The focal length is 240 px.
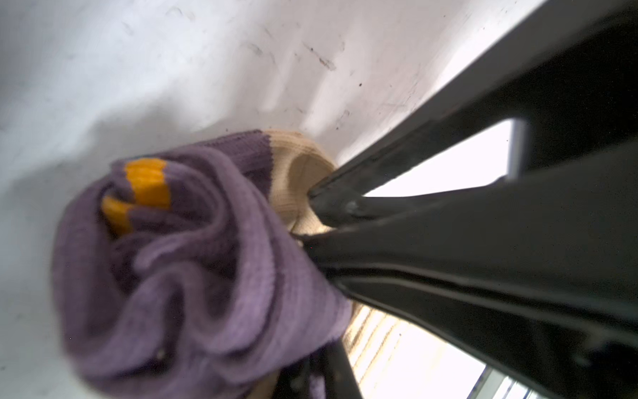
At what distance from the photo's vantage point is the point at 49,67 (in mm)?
68

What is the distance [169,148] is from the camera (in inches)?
3.28

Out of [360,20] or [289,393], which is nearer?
[289,393]

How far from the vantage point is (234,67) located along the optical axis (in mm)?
88

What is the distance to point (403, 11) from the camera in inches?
4.40

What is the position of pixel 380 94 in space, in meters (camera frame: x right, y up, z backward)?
(0.029, 0.047, -0.114)

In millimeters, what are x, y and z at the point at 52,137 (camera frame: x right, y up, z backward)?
(-83, 18, -71)

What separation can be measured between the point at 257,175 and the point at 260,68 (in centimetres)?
4.0

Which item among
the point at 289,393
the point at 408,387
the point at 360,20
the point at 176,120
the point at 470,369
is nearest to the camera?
the point at 289,393

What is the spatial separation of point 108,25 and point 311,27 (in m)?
0.070

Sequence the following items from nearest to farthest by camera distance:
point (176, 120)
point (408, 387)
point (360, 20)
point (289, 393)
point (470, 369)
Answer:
point (289, 393), point (176, 120), point (360, 20), point (408, 387), point (470, 369)

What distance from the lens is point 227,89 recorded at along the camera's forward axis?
88 mm

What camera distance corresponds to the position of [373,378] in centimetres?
13.5

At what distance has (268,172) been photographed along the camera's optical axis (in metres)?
0.088

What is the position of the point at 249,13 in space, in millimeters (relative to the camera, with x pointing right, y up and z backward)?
(-26, 65, -87)

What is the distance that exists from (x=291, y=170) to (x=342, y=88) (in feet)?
0.144

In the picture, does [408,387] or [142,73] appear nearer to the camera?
[142,73]

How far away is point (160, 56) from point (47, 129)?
0.040 meters

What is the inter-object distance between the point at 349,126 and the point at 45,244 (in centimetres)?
11.8

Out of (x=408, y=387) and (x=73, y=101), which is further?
(x=408, y=387)

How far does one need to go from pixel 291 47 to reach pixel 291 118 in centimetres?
2.6

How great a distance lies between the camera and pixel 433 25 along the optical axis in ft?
0.392

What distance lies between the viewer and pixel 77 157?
0.244 feet
